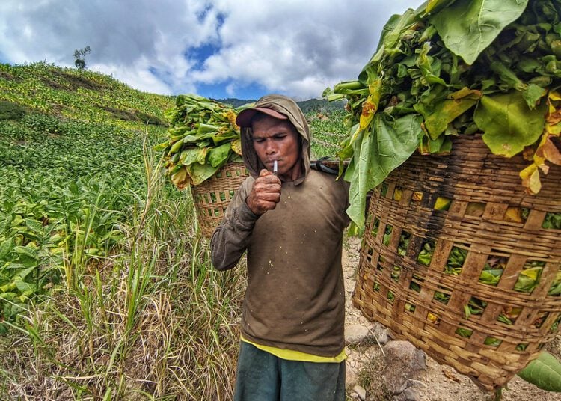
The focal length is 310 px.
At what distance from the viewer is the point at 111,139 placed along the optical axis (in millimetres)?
12836

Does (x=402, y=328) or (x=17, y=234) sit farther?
(x=17, y=234)

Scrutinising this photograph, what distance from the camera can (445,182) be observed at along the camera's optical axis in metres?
0.81

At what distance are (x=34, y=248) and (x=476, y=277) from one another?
127 inches

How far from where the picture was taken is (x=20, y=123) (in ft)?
40.9

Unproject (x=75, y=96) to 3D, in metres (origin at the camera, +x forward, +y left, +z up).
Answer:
(22.42, 14.96, 7.60)

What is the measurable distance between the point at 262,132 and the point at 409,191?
0.84 metres

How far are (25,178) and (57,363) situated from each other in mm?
5099

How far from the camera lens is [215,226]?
2.36 metres

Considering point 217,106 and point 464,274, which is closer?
point 464,274

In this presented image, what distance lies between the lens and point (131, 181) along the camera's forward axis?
18.0ft

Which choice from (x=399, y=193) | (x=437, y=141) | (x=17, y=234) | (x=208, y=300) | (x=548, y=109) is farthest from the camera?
(x=17, y=234)

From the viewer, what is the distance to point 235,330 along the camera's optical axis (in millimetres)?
2262

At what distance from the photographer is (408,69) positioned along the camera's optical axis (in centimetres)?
81

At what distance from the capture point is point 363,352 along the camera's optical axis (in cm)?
239

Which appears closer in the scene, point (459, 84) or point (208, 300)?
point (459, 84)

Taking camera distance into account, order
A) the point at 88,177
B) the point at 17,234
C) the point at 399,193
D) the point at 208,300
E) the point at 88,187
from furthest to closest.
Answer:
the point at 88,177, the point at 88,187, the point at 17,234, the point at 208,300, the point at 399,193

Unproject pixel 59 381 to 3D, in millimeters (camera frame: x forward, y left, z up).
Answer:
(1792, 1287, -1056)

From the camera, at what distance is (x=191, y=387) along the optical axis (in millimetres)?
1927

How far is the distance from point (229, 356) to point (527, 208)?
79.7 inches

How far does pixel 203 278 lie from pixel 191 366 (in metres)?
0.55

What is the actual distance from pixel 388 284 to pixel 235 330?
5.22 feet

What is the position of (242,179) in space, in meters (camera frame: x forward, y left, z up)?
(2.29, 0.28, 0.15)
